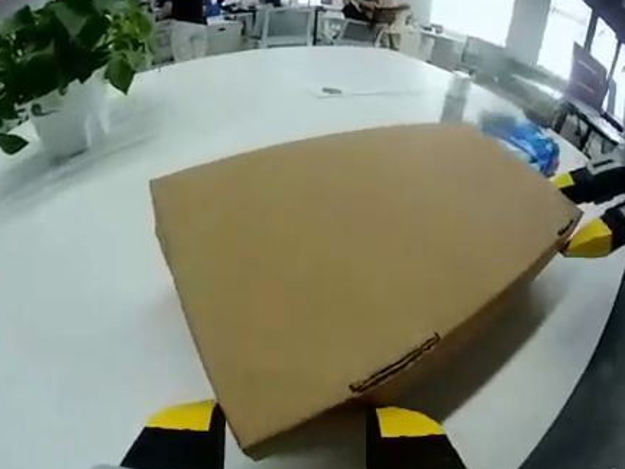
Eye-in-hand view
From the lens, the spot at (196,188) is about fifteen centimetres away.
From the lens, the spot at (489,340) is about twenty centimetres away.
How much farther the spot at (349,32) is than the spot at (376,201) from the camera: two hundred thirty centimetres.
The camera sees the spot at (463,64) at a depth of three hundred sixty centimetres.
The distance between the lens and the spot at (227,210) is fourteen centimetres.
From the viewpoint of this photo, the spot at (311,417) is eight centimetres away.
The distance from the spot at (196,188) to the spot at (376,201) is nine centimetres.
